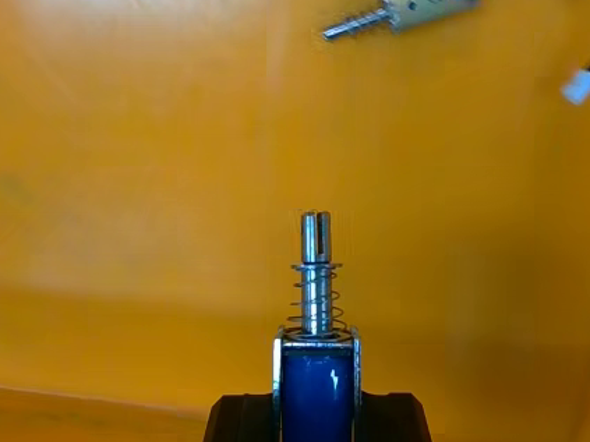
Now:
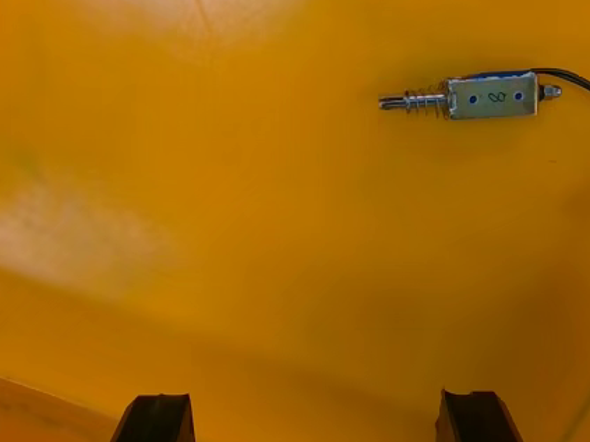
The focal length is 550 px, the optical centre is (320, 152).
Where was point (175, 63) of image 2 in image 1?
[121, 50]
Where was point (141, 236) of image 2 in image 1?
[137, 227]
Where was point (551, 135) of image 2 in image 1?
[506, 24]
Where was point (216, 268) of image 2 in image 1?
[216, 240]
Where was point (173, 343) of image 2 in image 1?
[196, 324]
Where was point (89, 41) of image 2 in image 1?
[37, 50]
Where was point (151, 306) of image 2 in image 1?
[165, 292]
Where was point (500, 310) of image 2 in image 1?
[504, 214]
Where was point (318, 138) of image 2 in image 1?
[277, 87]
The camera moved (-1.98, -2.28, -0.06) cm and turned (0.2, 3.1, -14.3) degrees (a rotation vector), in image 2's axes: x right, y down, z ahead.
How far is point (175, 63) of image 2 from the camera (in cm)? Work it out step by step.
Same point in image 1: (121, 50)
Lens distortion: small
Without the rotation = (121, 50) rotated by (-0.2, -3.1, 14.3) degrees = (119, -1)
Disparity in y = -1 - 63 = -64 px
Pixels from centre = -1 - 152 = -153 px
Depth = (focal length * move down - pixels from centre * move ahead) / disparity = (550 * (-2.28) - (-153) * (-0.06)) / (-64) = (-1254 - 9.18) / (-64) = -1263.18 / (-64) = 19.7 cm
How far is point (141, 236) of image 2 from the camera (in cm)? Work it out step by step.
Same point in image 1: (137, 227)
Lens distortion: small
Without the rotation = (137, 227) rotated by (-0.2, -3.1, 14.3) degrees = (90, 178)
Disparity in y = 178 - 236 = -58 px
Pixels from centre = 178 - 152 = 26 px
Depth = (focal length * move down - pixels from centre * move ahead) / disparity = (550 * (-2.28) - 26 * (-0.06)) / (-58) = (-1254 - (-1.56)) / (-58) = -1252.44 / (-58) = 21.6 cm
